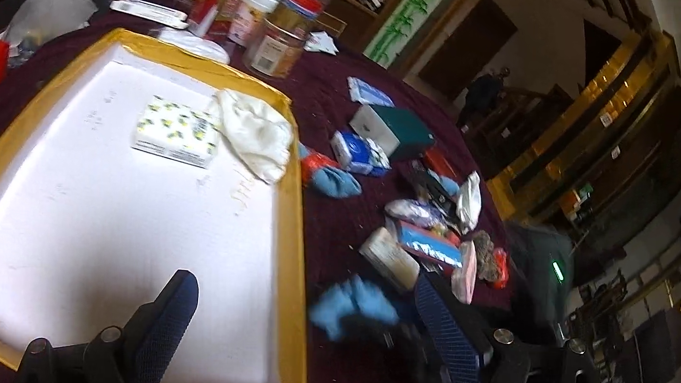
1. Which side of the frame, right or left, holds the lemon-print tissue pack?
left
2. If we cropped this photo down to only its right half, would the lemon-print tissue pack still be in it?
no
